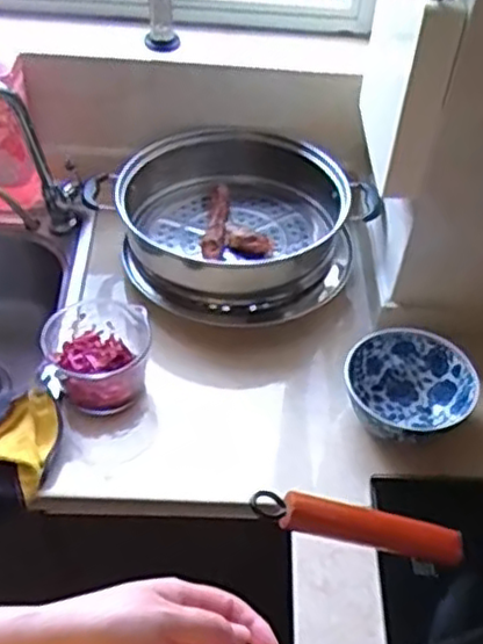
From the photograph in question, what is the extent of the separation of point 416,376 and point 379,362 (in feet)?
0.158

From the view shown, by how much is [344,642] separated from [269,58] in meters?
0.739

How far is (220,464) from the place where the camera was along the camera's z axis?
1147mm

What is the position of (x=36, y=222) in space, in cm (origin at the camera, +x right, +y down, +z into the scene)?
(-28.1, -13.4, 108.4)

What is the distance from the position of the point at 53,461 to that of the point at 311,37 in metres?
0.654

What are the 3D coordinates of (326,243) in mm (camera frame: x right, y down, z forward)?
(103, -93, 939)

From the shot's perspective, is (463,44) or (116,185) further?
(116,185)

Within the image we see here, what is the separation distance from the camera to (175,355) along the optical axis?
3.112 ft

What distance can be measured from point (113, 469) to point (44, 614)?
1.623ft

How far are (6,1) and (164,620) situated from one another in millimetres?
920

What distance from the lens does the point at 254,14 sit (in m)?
1.047

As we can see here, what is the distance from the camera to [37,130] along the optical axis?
3.429 feet

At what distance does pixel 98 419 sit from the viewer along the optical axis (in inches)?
34.84

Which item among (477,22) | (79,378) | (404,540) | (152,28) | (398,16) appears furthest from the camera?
(152,28)

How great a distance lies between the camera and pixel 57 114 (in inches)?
41.35

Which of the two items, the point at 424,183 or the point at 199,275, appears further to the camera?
the point at 199,275

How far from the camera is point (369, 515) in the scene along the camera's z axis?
588 mm

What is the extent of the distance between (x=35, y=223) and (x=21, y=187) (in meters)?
0.050

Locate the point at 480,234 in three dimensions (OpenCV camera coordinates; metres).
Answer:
(0.266, -0.095, 0.865)

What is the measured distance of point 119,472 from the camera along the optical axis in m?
0.911

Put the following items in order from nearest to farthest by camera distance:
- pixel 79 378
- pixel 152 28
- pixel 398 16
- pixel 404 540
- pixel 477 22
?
pixel 404 540, pixel 477 22, pixel 79 378, pixel 398 16, pixel 152 28

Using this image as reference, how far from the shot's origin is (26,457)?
0.789 meters

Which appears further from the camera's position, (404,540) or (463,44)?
(463,44)
